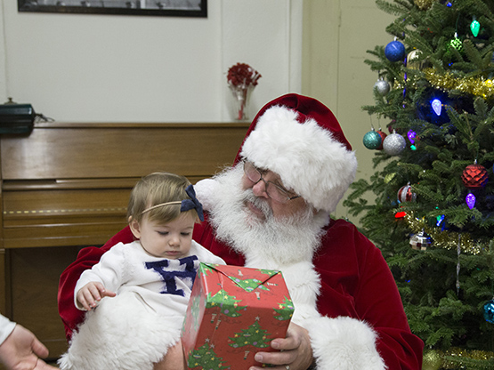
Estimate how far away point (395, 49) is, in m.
2.40
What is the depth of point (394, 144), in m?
2.35
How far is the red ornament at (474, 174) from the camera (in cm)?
206.6
